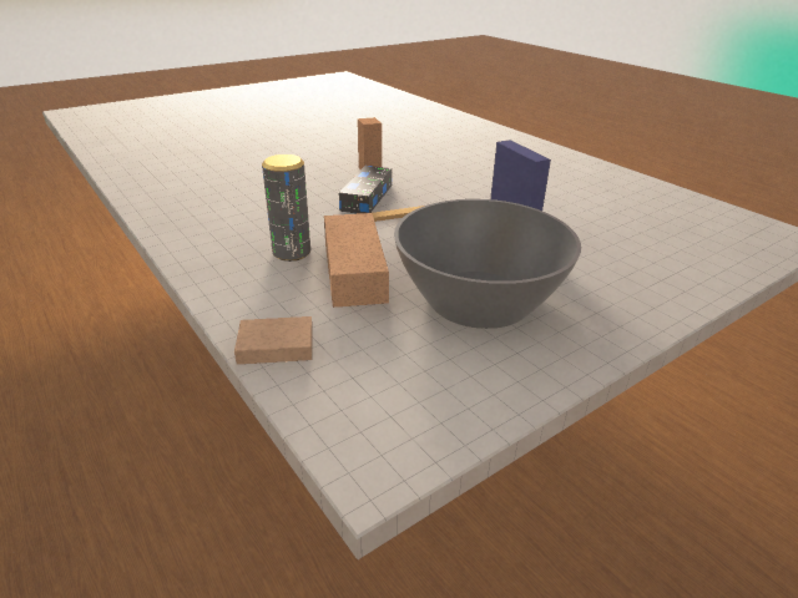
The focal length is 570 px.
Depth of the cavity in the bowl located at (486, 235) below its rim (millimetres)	83
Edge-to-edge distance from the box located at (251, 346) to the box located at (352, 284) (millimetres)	48
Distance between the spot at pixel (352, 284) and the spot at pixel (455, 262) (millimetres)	155
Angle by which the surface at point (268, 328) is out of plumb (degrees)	90
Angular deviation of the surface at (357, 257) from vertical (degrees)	90
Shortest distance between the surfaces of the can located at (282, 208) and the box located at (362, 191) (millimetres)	125
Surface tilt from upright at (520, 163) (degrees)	0
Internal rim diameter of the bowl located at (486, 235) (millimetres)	203
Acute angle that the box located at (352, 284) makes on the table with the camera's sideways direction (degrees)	81
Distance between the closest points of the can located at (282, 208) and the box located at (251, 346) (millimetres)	157
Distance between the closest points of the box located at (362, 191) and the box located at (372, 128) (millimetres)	36
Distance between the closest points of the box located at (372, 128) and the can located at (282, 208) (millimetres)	288
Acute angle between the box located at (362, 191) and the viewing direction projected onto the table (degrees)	15
